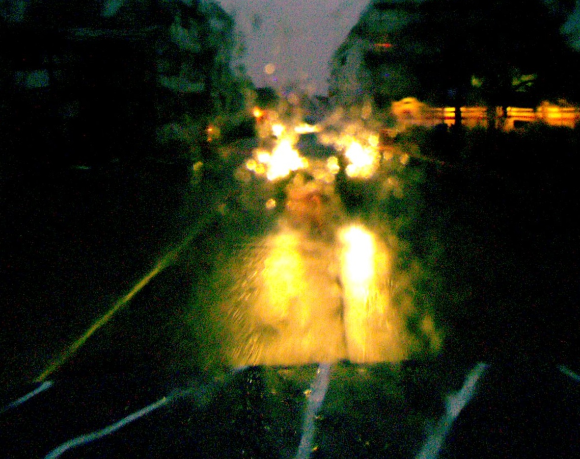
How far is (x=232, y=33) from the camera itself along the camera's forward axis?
31878 millimetres

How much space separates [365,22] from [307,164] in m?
36.1

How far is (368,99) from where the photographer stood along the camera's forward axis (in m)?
38.7

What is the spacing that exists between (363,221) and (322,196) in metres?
2.02

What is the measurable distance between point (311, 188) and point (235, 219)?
5.82 ft

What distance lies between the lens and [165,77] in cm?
1965

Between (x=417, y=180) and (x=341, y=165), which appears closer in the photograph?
(x=341, y=165)

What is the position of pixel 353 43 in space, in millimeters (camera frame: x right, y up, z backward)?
(6696, 19056, -45446)

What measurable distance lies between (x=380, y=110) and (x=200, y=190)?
34.5 m

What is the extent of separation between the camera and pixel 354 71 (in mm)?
45763

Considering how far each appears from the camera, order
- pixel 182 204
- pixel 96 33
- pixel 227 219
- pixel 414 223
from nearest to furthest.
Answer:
pixel 414 223 < pixel 227 219 < pixel 182 204 < pixel 96 33

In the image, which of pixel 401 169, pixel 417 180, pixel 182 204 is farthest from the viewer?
pixel 401 169

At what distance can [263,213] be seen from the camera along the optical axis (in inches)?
350

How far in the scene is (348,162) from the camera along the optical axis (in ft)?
31.2

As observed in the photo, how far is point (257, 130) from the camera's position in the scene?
47437 millimetres

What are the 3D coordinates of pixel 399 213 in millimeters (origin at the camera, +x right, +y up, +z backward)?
(1951, 261, -8159)

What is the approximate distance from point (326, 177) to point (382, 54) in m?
36.4

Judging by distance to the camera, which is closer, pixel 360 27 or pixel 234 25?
pixel 234 25

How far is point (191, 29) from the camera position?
74.7ft

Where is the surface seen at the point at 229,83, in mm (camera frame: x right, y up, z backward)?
(-4207, 10034, -31583)

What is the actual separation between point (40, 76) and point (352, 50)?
35.0 m

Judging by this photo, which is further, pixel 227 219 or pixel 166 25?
pixel 166 25

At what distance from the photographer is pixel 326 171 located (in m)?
9.23
